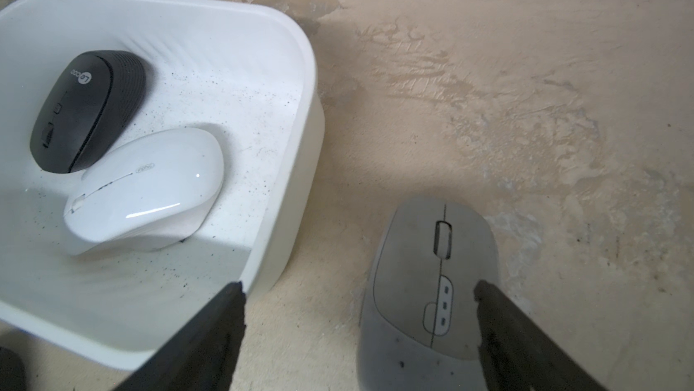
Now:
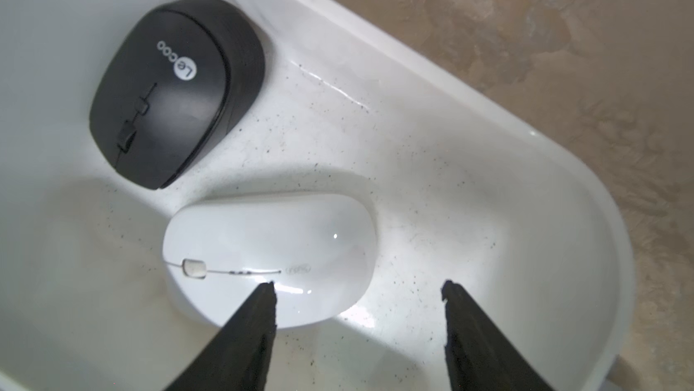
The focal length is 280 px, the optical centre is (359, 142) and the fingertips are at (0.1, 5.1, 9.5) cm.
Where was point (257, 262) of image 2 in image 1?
[116, 175]
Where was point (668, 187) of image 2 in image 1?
[438, 55]
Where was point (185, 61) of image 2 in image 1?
[85, 74]
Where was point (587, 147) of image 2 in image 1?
[371, 52]
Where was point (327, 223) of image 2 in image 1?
[174, 139]
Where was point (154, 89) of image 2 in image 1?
[65, 95]
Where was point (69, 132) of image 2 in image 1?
[14, 150]
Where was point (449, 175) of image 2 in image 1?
[278, 101]
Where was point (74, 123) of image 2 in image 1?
[19, 144]
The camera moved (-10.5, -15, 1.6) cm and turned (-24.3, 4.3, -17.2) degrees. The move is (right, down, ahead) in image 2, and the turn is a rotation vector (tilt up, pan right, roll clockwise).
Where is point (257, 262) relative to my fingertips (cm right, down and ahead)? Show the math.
In image 1: (116, 175)
Lens distortion: small
With the camera's turn undone = (116, 175) rotated by (24.3, -4.3, 17.2) degrees = (68, -41)
Shift in y = -41 - 262 = -303 px
Pixels from centre = -41 - 142 = -183 px
Depth = (focal length · move down - pixels from centre · move ahead) / shift = (280 · (-15) - (-183) · 1.6) / (-303) = (-4200 - (-292.8)) / (-303) = -3907.2 / (-303) = 12.9 cm
Right of the camera ≈ -4.8 cm
Down from the camera ≈ 5.1 cm
Offset = (right, down, depth) - fingertips = (-4.8, 5.1, 12.9) - (0.1, 5.1, 9.5) = (-4.9, 0.0, 3.4) cm
Is that point where the fingertips would close? no
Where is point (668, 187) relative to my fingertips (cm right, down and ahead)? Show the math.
In image 1: (438, 55)
Lens distortion: small
With the camera's turn undone = (438, 55) rotated by (24.3, -4.3, 17.2) degrees = (479, -65)
Shift in y = -65 - 187 = -252 px
Pixels from centre = -65 - 142 = -207 px
Depth = (focal length · move down - pixels from centre · move ahead) / shift = (280 · (-15) - (-207) · 1.6) / (-252) = (-4200 - (-331.2)) / (-252) = -3868.8 / (-252) = 15.4 cm
Right of the camera ≈ 17.1 cm
Down from the camera ≈ 2.3 cm
Offset = (right, down, depth) - fingertips = (17.1, 2.3, 15.4) - (0.1, 5.1, 9.5) = (17.0, -2.8, 5.9) cm
Is that point where the fingertips would close? no
